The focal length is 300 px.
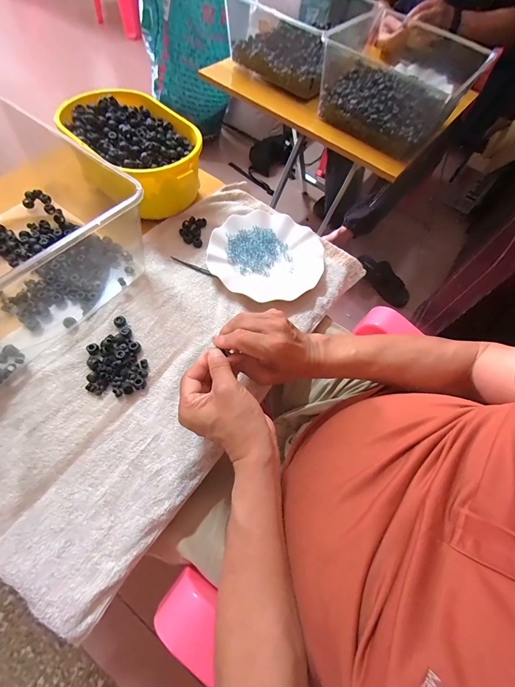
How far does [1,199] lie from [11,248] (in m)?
0.099

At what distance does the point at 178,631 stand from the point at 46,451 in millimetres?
232

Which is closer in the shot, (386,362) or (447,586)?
(447,586)

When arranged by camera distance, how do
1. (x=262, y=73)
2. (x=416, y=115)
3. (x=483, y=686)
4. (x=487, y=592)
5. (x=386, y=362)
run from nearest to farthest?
(x=483, y=686) < (x=487, y=592) < (x=386, y=362) < (x=416, y=115) < (x=262, y=73)

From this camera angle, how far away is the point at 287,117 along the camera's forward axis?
0.742 m

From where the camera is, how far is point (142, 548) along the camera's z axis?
12.11 inches

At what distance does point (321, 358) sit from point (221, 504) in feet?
0.739

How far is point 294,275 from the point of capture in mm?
485

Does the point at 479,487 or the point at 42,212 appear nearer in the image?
the point at 479,487

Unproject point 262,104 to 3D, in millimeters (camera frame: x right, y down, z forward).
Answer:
(12, -605, 756)

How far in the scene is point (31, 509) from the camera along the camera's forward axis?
1.024 feet

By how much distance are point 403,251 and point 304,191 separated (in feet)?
1.754

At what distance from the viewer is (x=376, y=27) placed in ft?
2.924

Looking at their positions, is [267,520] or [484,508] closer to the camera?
[484,508]

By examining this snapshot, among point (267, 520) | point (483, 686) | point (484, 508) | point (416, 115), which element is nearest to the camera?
point (483, 686)

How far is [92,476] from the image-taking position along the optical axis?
13.02 inches

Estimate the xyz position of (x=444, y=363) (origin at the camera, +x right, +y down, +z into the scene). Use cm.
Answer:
(23.3, 2.5, 37.1)

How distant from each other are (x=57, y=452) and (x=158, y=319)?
20.2cm

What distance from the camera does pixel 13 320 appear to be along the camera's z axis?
0.407 metres

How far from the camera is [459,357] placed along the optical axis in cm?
37.4

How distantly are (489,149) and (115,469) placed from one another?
1811 mm

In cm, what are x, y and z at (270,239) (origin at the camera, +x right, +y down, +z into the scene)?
(2.2, -17.7, 50.8)

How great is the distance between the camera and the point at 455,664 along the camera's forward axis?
0.160 meters
